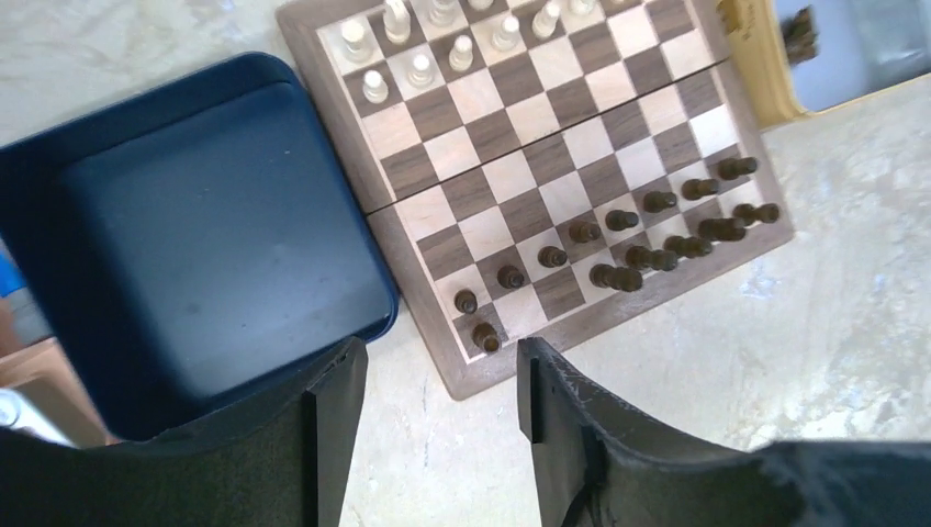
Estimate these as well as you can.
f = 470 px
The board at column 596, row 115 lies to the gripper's right.
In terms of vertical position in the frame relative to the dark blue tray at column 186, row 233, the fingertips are further down.
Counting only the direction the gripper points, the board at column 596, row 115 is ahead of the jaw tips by 22.0 centimeters.
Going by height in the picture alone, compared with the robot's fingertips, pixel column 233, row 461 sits lower.
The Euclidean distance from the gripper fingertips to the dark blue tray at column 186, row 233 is 26.1 centimeters.
